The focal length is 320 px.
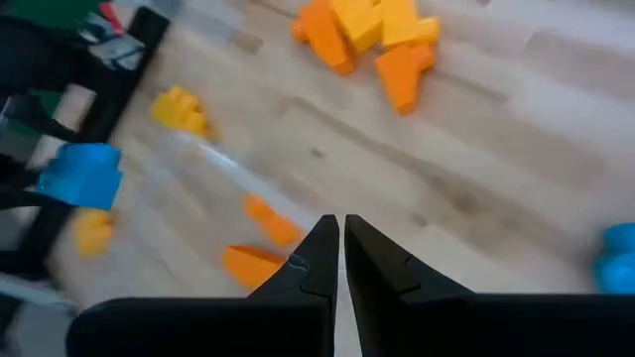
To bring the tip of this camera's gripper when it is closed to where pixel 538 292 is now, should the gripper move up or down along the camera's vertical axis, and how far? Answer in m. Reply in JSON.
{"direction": "down", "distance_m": 0.086}

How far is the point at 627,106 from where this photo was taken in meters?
0.278

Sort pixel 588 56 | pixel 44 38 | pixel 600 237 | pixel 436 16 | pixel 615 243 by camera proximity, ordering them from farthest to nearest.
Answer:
pixel 44 38, pixel 436 16, pixel 588 56, pixel 600 237, pixel 615 243

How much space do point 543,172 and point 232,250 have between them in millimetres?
335

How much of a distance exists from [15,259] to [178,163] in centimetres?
37.4

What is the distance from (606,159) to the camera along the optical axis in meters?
0.279

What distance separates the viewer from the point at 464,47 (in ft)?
1.118

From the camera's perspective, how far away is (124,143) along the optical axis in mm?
553

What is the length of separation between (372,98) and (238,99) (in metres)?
0.196

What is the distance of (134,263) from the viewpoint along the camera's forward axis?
502mm

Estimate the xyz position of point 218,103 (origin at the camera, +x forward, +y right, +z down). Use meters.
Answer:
(0.475, -0.144, -0.107)

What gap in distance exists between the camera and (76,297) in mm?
548

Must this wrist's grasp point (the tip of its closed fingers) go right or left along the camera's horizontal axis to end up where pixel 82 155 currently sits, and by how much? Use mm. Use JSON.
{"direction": "left", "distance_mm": 236}

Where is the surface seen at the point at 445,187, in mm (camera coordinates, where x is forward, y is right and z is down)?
(330, 133, 12)

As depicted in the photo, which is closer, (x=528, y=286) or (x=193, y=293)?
(x=528, y=286)

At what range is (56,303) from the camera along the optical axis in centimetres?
54.9

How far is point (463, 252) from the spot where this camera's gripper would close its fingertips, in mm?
252

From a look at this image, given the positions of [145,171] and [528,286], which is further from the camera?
[145,171]

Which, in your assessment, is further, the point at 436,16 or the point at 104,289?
the point at 104,289

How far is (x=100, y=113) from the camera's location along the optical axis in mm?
563

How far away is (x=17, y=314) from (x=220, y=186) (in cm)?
50.5

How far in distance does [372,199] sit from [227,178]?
0.207 metres

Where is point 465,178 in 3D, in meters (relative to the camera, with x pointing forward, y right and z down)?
(0.324, 0.151, 0.003)

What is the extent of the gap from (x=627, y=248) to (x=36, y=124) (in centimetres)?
51.9

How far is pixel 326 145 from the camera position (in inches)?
15.46

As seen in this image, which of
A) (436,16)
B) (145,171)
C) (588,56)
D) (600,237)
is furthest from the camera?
(145,171)

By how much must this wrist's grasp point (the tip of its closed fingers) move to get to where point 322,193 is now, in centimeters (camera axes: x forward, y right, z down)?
(27.7, -0.3, 0.3)
